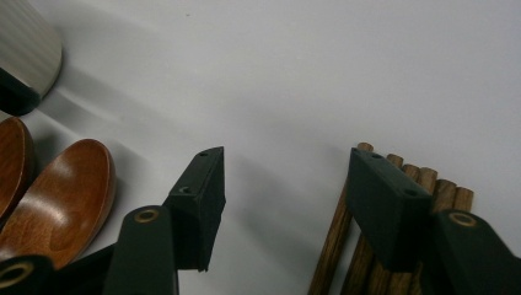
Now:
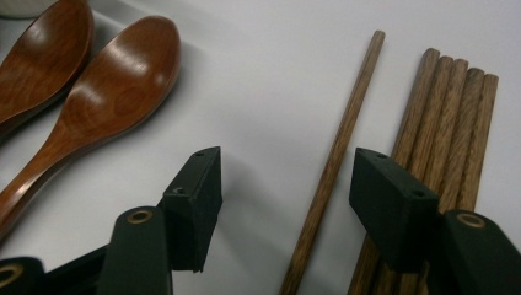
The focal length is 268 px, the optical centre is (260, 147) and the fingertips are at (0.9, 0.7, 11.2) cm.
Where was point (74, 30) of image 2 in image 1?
[16, 151]
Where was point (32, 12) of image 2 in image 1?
out of view
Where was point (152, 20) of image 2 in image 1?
[87, 143]
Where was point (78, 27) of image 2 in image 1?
[19, 149]
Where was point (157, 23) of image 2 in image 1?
[91, 146]
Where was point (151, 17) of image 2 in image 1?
[86, 140]
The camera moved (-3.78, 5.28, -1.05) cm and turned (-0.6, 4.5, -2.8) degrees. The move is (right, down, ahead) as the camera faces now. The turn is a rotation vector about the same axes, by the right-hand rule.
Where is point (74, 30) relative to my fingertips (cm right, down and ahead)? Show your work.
Same point in image 1: (16, 151)
Lens distortion: small
Without the rotation = (16, 151) rotated by (0.6, -4.5, 2.8) degrees = (-25, 135)
Shift in y = 135 - 30 = 105 px
Pixels from centre = 135 - 147 = -12 px
Depth = (focal length · move down - pixels from centre · move ahead) / shift = (268 · 5.28 - (-12) · (-1.05)) / 105 = (1415.04 - 12.6) / 105 = 1402.44 / 105 = 13.4 cm
Right of the camera = (x - centre x) · depth / focal length = (74 - 260) · 13.4 / 268 = -9.3 cm
Down from the camera = (y - centre y) · depth / focal length = (30 - 147) · 13.4 / 268 = -5.8 cm
From the fingertips = (right, down, depth) - fingertips = (-9.3, -5.8, 13.4) - (0.9, 0.7, 11.2) = (-10.2, -6.5, 2.2) cm
Would closing now pinch that exact spot? no
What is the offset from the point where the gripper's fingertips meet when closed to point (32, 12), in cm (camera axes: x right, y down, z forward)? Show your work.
Same point in image 1: out of view, so can't triangulate
Depth by eye ≈ 14.5 cm
Right of the camera = (x - centre x) · depth / focal length = (32 - 260) · 14.5 / 268 = -12.3 cm
Down from the camera = (y - centre y) · depth / focal length = (12 - 147) · 14.5 / 268 = -7.3 cm
From the fingertips = (right, down, depth) - fingertips = (-12.3, -7.3, 14.5) - (0.9, 0.7, 11.2) = (-13.2, -8.0, 3.3) cm
Would closing now pinch that exact spot? no
